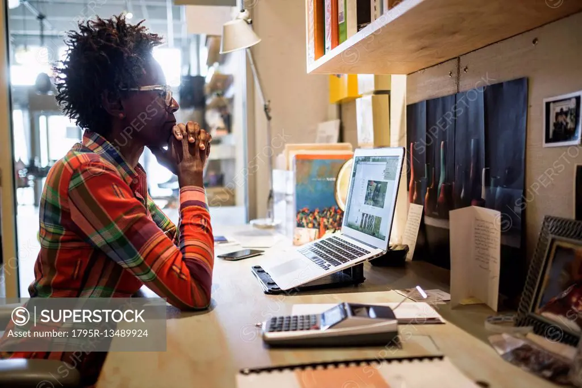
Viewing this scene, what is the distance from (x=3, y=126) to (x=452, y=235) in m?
2.39

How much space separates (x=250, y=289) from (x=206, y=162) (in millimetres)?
374

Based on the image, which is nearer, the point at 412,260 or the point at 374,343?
the point at 374,343

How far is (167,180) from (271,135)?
730mm

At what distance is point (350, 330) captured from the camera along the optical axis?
2.61 feet

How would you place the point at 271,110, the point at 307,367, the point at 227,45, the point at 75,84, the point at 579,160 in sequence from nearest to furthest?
the point at 307,367, the point at 579,160, the point at 75,84, the point at 227,45, the point at 271,110

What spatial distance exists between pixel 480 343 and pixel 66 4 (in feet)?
12.8

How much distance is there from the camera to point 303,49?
274cm

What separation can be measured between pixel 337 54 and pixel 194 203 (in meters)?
0.61

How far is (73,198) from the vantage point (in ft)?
3.13

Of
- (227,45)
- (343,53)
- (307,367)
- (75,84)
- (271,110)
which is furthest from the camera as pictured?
(271,110)

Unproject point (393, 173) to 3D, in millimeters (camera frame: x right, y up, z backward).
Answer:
(279, 56, -1244)

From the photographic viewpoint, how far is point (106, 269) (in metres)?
1.01

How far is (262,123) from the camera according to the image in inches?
109

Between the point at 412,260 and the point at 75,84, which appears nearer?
the point at 75,84

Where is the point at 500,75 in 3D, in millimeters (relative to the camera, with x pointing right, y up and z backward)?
(533, 301, -1165)

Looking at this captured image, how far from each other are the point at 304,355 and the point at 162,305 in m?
0.44

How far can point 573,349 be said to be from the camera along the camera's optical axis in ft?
2.40

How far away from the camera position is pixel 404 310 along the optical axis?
98cm

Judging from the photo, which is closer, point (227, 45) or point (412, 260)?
point (412, 260)

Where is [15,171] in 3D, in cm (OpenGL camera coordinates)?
(-152, 12, -252)

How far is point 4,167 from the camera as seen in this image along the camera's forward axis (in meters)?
2.46

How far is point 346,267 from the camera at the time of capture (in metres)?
1.17
